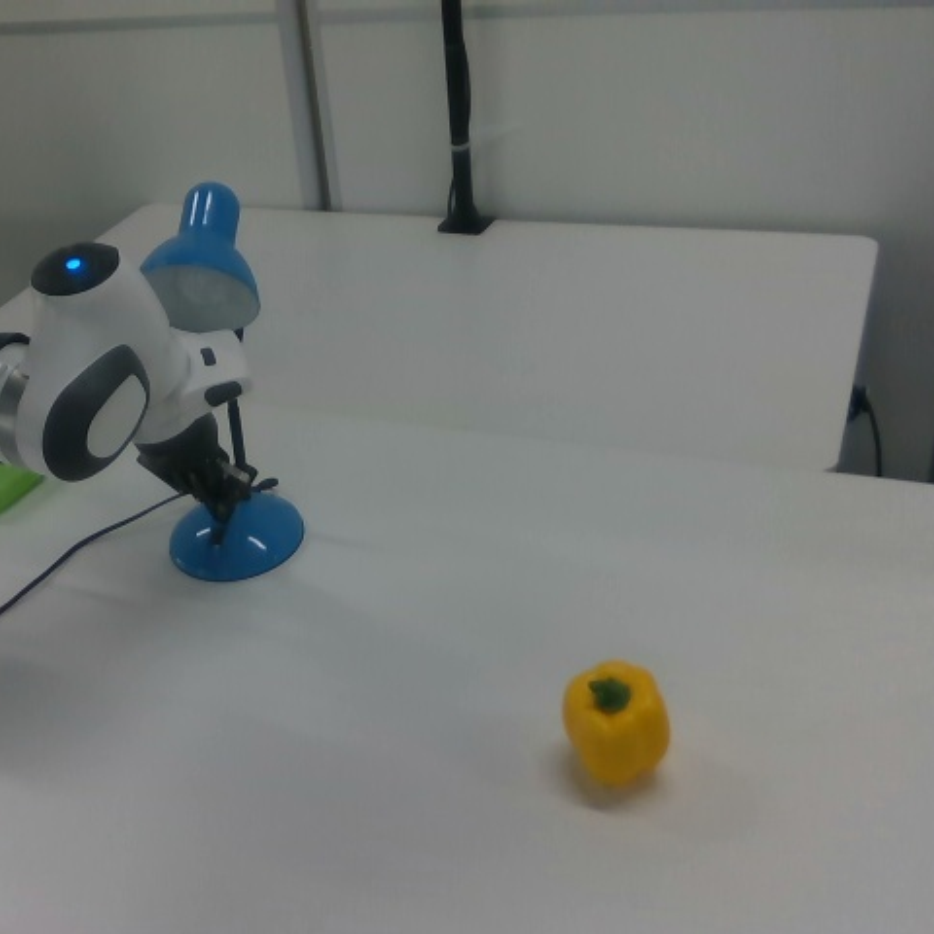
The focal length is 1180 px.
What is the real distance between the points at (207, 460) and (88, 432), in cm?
19.3
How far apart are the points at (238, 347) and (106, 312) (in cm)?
15.9
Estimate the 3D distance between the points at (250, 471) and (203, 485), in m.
0.047
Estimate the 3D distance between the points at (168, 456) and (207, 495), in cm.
8.8
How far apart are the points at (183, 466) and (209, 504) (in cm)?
10.8
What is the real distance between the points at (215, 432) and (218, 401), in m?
0.058
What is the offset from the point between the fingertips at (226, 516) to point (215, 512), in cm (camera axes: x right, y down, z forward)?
-1.0, -0.5, -2.3
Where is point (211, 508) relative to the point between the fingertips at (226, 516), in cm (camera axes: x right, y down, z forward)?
-1.3, -0.9, -2.6
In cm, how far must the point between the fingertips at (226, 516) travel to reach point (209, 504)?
3.6
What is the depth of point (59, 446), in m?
0.872
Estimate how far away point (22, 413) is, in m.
0.872
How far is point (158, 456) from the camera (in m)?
1.034
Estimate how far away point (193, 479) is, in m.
1.086
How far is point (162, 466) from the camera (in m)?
1.047
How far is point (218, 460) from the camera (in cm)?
107.4
